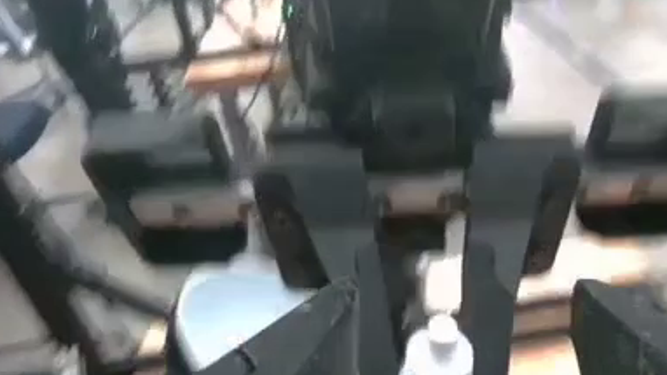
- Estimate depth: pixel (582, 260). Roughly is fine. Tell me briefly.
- Approximately 0.8m.
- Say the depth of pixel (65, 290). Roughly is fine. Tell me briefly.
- It's about 0.7m away.
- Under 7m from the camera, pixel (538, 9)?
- Yes.
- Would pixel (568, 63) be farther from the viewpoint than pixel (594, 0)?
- No.
